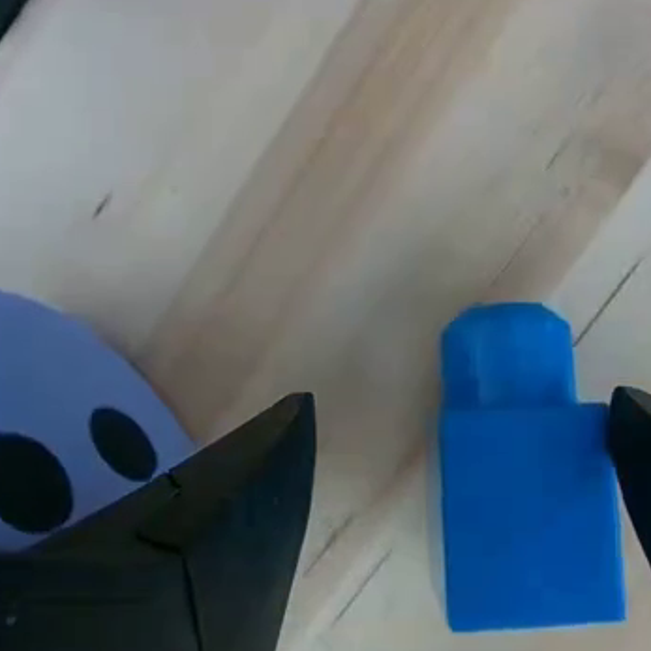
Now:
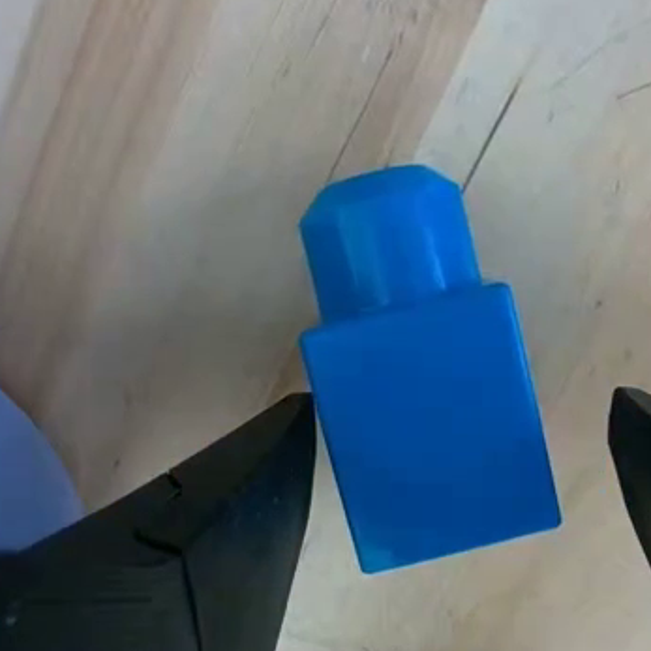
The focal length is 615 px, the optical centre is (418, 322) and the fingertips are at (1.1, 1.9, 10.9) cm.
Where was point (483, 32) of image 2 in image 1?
[618, 216]
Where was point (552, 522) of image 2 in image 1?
[616, 617]
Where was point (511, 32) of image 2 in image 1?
[641, 220]
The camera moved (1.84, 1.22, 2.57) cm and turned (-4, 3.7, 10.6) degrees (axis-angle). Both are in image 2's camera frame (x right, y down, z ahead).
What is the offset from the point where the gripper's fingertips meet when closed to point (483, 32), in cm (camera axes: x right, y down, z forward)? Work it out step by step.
Same point in image 1: (618, 216)
Lens distortion: small
Corrected for the turn = (618, 216) rotated by (4, -3.7, -10.6) degrees = (551, 142)
Disparity in y = 142 − 32 = 110 px
Pixels from centre = 142 − 322 = -180 px
Depth = (focal length × move down − pixels from centre × move ahead) / disparity = (615 × 1.22 − (-180) × 2.57) / 110 = (750.3 − (-462.6)) / 110 = 1212.9 / 110 = 11.0 cm
Right of the camera = (x − centre x) × depth / focal length = (483 − 418) × 11.0 / 615 = 1.2 cm
Down from the camera = (y − centre y) × depth / focal length = (32 − 322) × 11.0 / 615 = -5.2 cm
From the fingertips = (right, down, depth) − fingertips = (1.2, -5.2, 11.0) − (1.1, 1.9, 10.9) = (0.1, -7.1, 0.1) cm
Would closing now pinch that exact spot? no
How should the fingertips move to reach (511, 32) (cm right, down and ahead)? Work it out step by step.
Same point in image 1: (641, 220)
Lens distortion: small
Corrected for the turn = (641, 220) rotated by (4, -3.7, -10.6) degrees = (574, 142)
Disparity in y = 142 − 32 = 110 px
Pixels from centre = 142 − 322 = -180 px
Depth = (focal length × move down − pixels from centre × move ahead) / disparity = (615 × 1.22 − (-180) × 2.57) / 110 = (750.3 − (-462.6)) / 110 = 1212.9 / 110 = 11.0 cm
Right of the camera = (x − centre x) × depth / focal length = (511 − 418) × 11.0 / 615 = 1.7 cm
Down from the camera = (y − centre y) × depth / focal length = (32 − 322) × 11.0 / 615 = -5.2 cm
From the fingertips = (right, down, depth) − fingertips = (1.7, -5.2, 11.0) − (1.1, 1.9, 10.9) = (0.6, -7.1, 0.1) cm
Would closing now pinch that exact spot? no
